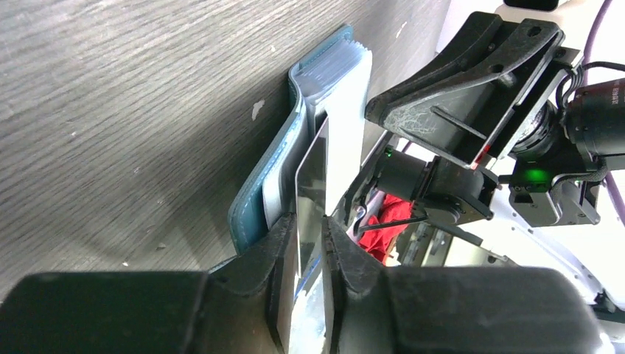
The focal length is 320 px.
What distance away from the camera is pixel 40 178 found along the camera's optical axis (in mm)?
76

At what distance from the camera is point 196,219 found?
0.455 feet

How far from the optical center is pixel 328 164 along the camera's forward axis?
0.175 meters

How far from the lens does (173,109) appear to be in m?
0.104

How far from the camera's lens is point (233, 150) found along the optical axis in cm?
14.3

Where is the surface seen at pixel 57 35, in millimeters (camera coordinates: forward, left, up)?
(69, 55, 31)

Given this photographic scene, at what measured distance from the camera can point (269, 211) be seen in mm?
124

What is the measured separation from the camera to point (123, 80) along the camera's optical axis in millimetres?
85

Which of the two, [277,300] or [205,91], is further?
[205,91]

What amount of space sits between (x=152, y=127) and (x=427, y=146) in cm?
16.4

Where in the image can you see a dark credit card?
[312, 172]

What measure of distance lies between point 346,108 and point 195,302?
0.155 metres

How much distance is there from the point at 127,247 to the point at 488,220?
0.392 m

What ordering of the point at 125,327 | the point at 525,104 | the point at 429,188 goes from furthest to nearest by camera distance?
1. the point at 429,188
2. the point at 525,104
3. the point at 125,327

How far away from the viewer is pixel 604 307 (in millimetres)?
389

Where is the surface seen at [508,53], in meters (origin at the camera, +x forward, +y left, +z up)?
(0.195, -0.121, 0.078)

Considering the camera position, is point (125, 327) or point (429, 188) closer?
point (125, 327)

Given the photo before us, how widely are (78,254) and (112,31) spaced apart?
0.064m
